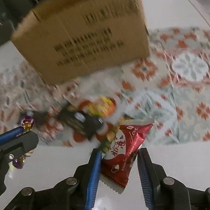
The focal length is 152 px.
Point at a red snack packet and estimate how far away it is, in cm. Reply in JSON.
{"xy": [125, 151], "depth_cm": 10.9}
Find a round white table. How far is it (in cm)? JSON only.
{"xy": [203, 163], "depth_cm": 18.2}
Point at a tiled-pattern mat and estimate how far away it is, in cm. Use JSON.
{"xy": [191, 89], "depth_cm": 24.0}
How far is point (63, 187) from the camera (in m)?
0.068
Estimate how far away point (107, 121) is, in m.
0.249
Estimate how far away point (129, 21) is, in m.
0.212
